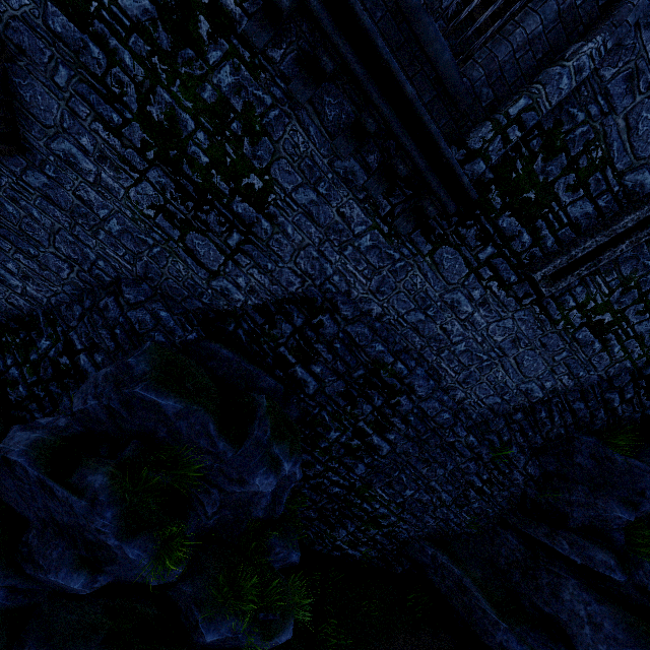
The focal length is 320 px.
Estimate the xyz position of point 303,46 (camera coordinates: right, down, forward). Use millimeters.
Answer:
(-325, -4148, 4836)

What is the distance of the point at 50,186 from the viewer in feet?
19.9

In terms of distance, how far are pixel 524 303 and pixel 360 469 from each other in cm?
603

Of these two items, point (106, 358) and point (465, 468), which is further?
point (465, 468)

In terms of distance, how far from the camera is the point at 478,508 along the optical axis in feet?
33.7

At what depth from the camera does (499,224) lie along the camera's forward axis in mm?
6145

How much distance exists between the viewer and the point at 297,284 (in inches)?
275

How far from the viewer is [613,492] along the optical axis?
8.91 m

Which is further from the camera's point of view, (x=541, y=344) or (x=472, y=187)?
(x=541, y=344)

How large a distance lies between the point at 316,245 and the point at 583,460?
30.8 feet

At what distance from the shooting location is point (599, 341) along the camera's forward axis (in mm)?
7492

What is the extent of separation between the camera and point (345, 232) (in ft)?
20.8

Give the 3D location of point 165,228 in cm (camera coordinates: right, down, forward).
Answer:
(-316, -192, 642)

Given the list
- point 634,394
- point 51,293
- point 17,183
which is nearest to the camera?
point 17,183

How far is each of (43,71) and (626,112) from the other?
9.21 metres

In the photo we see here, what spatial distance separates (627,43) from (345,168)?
14.2 ft

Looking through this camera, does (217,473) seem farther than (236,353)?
No

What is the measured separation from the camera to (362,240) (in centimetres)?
641

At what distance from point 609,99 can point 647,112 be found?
2.23 feet

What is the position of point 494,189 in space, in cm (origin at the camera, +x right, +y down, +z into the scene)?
(302, -242, 581)

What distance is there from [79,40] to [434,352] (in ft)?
28.1

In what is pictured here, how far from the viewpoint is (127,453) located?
5.94 meters

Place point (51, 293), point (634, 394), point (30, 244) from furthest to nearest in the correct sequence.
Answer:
point (634, 394), point (51, 293), point (30, 244)
